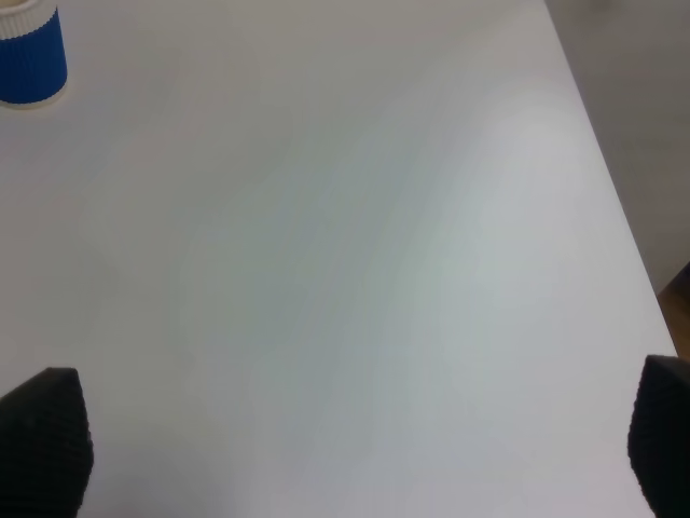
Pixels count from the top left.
In which direction and by how much should the end effector translate sideways to align with the blue ribbed cup at (29, 56)?
A: right: 184 mm B: left: 184 mm
B

I'm the arm. In my wrist camera, how far is the blue ribbed cup at (29, 56) above or below where I'm pointing?
A: down: 39 mm B: up: 39 mm
B

What is the depth gap between the gripper fingertips and the blue ribbed cup at (29, 56), along the approach direction only?
A: 577 mm B: 297 mm
B

